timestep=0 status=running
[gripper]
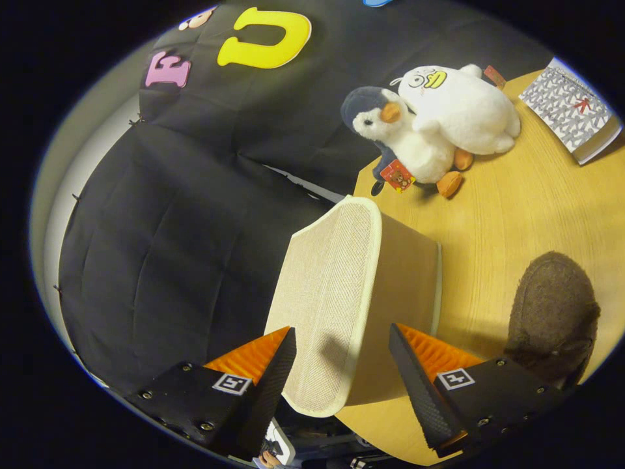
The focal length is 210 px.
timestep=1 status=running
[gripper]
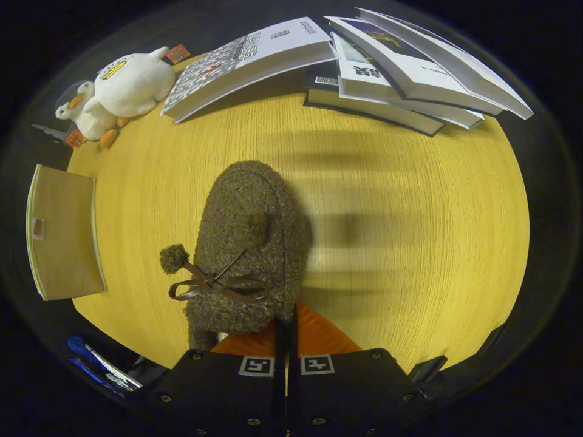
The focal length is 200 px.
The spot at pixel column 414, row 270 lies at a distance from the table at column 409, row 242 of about 1.3 inches.
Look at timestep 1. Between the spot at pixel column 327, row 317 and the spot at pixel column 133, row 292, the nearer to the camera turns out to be the spot at pixel column 327, row 317.
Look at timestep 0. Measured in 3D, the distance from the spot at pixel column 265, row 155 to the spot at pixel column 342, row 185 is 15.4 inches.
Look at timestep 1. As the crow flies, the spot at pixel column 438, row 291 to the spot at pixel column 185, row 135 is 14.7 inches.
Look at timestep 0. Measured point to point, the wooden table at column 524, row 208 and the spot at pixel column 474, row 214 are 3.2 inches apart.
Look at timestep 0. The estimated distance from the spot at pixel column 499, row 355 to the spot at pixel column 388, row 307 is 5.8 inches.
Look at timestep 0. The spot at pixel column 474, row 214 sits 9.1 inches from the camera.
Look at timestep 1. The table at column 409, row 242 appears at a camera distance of 6.6 inches.
